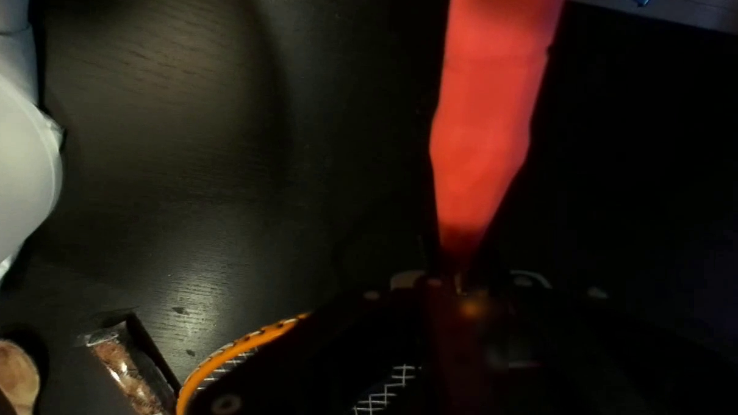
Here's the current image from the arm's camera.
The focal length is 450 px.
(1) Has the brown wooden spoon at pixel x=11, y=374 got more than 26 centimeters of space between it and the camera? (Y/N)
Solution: Y
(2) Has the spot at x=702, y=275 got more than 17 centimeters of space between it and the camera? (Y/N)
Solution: Y
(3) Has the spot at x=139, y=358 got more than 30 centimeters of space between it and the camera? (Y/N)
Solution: Y
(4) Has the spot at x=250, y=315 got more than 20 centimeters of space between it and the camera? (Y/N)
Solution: Y
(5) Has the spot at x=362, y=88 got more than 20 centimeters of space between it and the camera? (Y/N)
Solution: Y
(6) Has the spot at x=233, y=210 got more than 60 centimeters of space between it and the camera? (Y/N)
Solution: N
